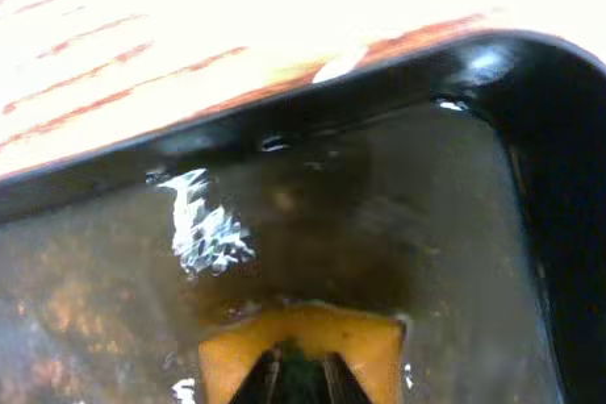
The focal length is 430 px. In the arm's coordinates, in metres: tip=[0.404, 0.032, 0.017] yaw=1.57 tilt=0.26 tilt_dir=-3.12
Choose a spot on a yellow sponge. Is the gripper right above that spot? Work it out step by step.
Yellow sponge: at (297, 337)
Spot straight below the gripper: (298, 374)
Gap right in the image ~ 0.000 m
Gap up in the image ~ 0.009 m
Image right, in the arm's axes = (cos(yaw), sin(yaw)) = (cos(1.57), sin(1.57)) = (0.001, 1.000)
Image up, in the arm's axes = (-sin(yaw), cos(yaw)) = (-1.000, 0.001)
Move = gap right * image right + gap up * image up = 0.000 * (0.001, 1.000) + 0.009 * (-1.000, 0.001) = (-0.009, 0.000) m
Goal = tip + move = (0.404, 0.032) + (-0.009, 0.000) = (0.395, 0.032) m
Length of the move = sqrt((-0.009)**2 + 0.000**2) = 0.009 m
Lined up (within 0.02 m)? 0.009 < 0.02, so yes
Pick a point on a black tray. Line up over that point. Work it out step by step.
Black tray: at (600, 246)
Spot straight below the gripper: (298, 374)
Gap right in the image ~ 0.061 m
Gap up in the image ~ 0.031 m
Image right, in the arm's axes = (cos(yaw), sin(yaw)) = (cos(1.57), sin(1.57)) = (0.001, 1.000)
Image up, in the arm's axes = (-sin(yaw), cos(yaw)) = (-1.000, 0.001)
Move = gap right * image right + gap up * image up = 0.061 * (0.001, 1.000) + 0.031 * (-1.000, 0.001) = (-0.031, 0.061) m
Goal = tip + move = (0.404, 0.032) + (-0.031, 0.061) = (0.373, 0.093) m
Length of the move = sqrt((-0.031)**2 + 0.061**2) = 0.068 m
Lined up before moving (within 0.02 m)? 0.068 >= 0.02, so no
